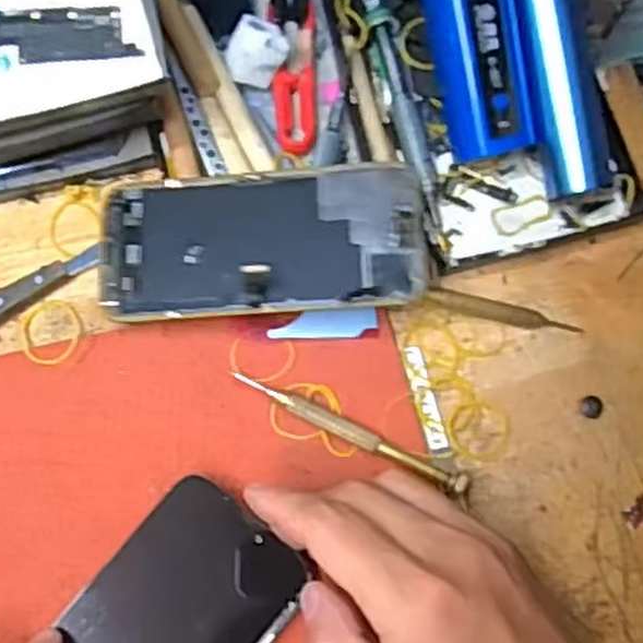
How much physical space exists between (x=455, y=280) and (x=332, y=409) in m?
0.088

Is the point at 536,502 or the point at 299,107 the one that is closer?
the point at 536,502

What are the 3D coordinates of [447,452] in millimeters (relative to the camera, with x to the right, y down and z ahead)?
(56, 60, 367)

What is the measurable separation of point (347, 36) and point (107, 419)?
0.219 metres

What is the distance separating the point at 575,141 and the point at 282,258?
144 mm

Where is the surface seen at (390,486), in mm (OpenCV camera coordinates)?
(26, 64, 311)

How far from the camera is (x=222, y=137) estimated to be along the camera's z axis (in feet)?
1.293

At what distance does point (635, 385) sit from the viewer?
1.264 ft

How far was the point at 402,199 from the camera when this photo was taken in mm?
368

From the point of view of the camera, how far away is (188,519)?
33.1 cm

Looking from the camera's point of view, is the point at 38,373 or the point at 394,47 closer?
the point at 38,373

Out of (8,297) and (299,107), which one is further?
(299,107)

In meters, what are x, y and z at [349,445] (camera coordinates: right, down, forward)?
(0.012, 0.056, 0.360)

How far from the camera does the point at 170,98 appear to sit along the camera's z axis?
39.2cm

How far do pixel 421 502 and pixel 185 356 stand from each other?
0.429ft

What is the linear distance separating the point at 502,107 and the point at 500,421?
140 mm

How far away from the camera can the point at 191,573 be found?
1.074ft

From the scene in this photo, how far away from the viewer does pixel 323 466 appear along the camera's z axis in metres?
0.359

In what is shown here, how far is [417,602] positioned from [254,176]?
209mm

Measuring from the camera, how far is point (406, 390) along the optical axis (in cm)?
37.4

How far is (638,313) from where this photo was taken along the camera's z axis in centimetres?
39.6
